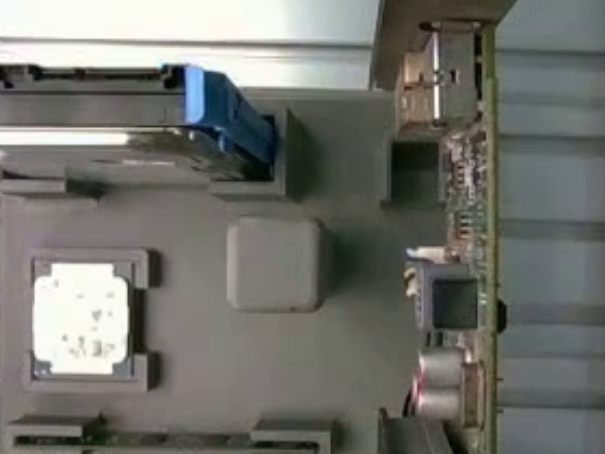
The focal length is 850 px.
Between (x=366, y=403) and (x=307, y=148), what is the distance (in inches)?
4.78

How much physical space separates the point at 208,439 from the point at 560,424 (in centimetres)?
16.3

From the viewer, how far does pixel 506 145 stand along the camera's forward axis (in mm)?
392

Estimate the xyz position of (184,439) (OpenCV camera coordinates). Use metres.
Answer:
(-0.053, 0.096, 0.385)

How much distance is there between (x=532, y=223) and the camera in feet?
1.277

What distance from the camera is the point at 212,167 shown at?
0.314 meters

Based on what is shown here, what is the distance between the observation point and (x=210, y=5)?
41.3 centimetres

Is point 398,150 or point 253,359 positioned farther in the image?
point 253,359

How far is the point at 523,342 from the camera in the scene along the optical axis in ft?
1.274

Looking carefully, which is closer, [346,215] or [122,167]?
[122,167]

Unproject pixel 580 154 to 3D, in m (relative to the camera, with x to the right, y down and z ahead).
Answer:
(0.129, -0.034, 0.387)

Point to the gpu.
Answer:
(472, 286)

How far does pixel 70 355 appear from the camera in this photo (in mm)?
391

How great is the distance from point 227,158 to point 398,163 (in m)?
0.090

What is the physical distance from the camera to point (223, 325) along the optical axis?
0.399m

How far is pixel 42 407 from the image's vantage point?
1.327ft

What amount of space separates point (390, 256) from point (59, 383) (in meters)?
0.161

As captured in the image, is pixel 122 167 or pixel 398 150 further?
pixel 398 150
